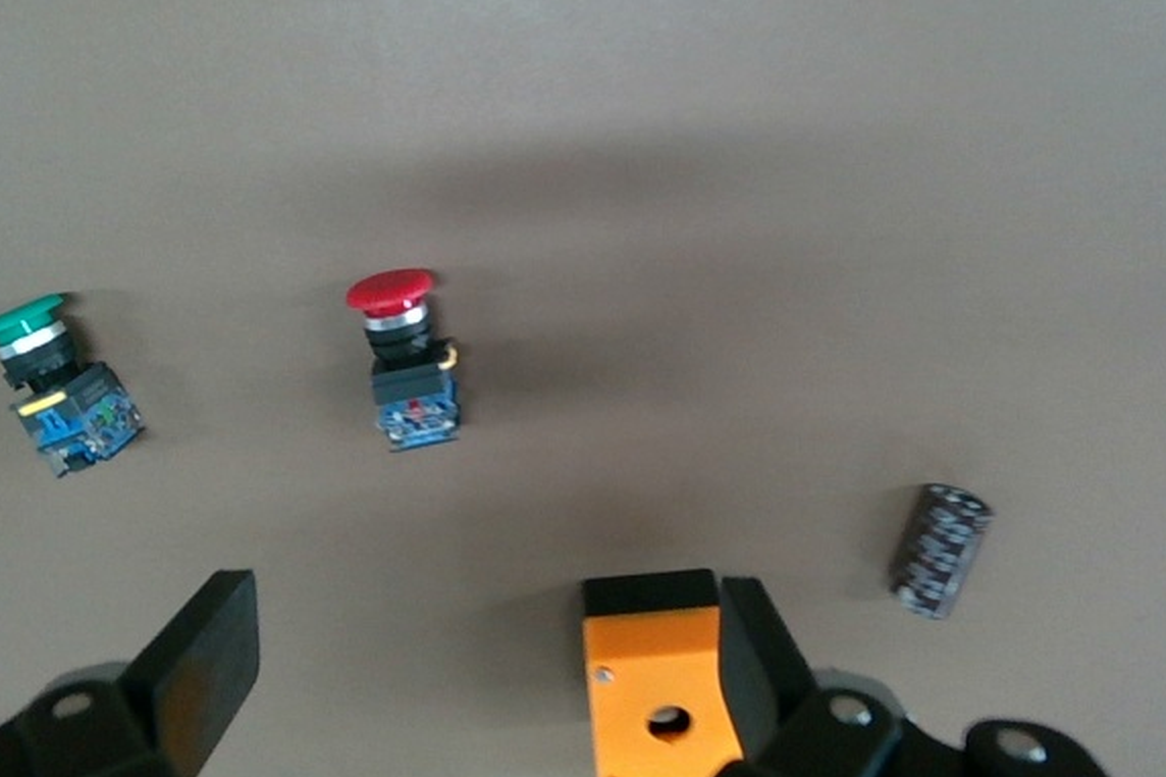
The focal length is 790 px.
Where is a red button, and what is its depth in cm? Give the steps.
Position in the image: (386, 294)
Opposite edges: (346, 301), (433, 286)
Size in pixels = sqrt((433 - 346)^2 + (301 - 286)^2) = 88 px
Real size ≈ 3.9 cm
Distance = focal length * real size / size in pixels = 790 * 3.9 / 88 = 35.0 cm
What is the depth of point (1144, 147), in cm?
35.5
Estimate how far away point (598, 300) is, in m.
0.374
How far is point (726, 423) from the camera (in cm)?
39.3
